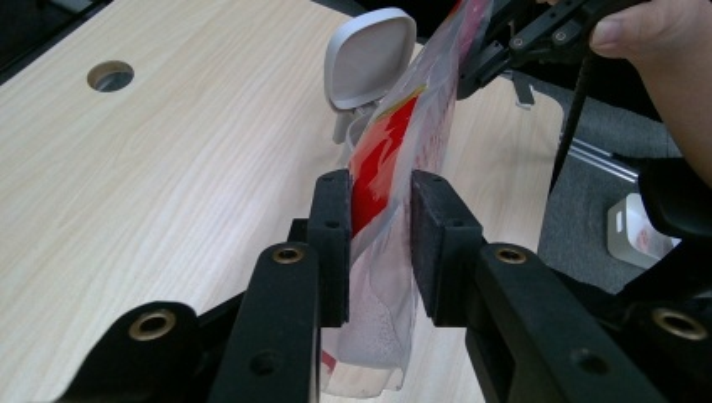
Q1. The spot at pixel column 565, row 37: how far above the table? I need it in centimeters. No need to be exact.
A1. About 21 centimetres.

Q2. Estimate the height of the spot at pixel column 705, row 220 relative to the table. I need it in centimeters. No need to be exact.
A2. About 5 centimetres.

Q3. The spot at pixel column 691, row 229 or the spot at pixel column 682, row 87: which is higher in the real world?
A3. The spot at pixel column 682, row 87.

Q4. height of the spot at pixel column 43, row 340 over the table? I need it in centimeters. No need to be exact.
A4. About 0 centimetres.

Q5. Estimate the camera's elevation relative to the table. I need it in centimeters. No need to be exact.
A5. About 34 centimetres.

